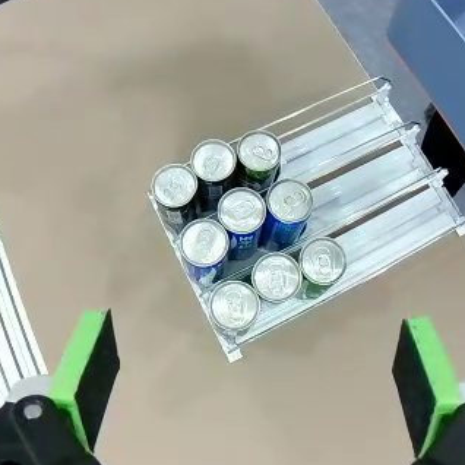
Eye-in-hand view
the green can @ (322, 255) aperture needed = 0.05 m
